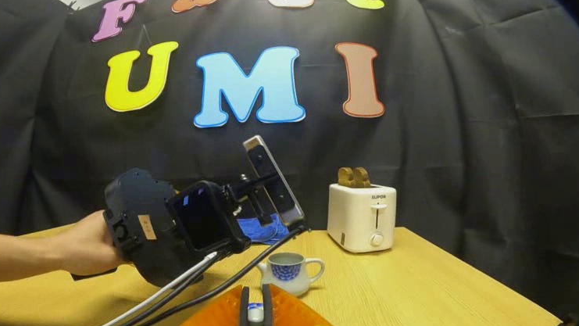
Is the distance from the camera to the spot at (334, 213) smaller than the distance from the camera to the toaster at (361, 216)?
No.
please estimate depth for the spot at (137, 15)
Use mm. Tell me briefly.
The z-distance from the camera to the spot at (137, 15) is 772mm.
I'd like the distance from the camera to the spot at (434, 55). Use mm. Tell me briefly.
The spot at (434, 55) appears at a camera distance of 779mm.
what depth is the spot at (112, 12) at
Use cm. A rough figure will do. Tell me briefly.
In camera coordinates, the spot at (112, 12) has a depth of 75cm.
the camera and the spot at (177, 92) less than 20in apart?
No.
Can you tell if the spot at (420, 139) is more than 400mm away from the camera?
Yes.
